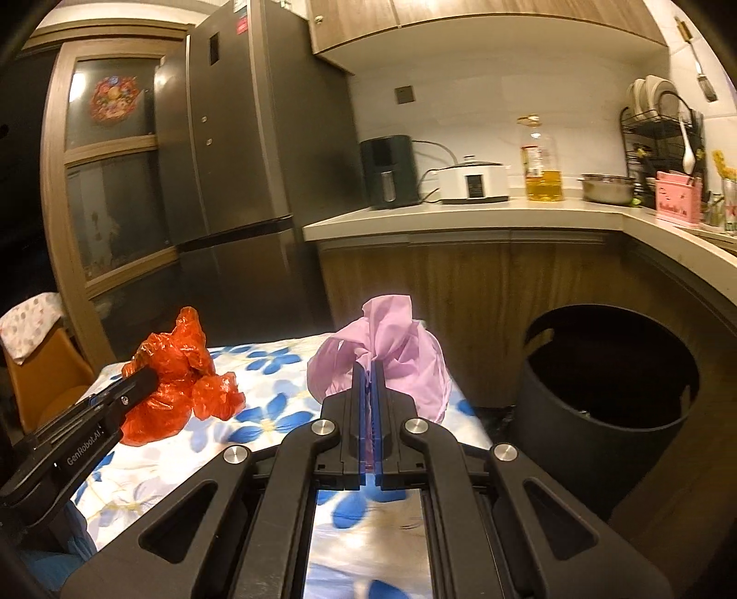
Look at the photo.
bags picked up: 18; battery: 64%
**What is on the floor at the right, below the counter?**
A black trash bin.

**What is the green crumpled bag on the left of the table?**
The crumpled bag on the left is red, not green; it looks like a plastic bag.

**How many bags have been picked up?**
18 bags have been picked up.

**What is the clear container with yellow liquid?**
It looks like a bottle of cooking oil.

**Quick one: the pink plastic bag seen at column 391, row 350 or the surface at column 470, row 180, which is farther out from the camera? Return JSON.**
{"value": "surface at column 470, row 180"}

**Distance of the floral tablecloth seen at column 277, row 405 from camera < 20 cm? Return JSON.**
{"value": false}

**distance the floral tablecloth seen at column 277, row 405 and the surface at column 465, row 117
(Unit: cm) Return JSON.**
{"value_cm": 131}

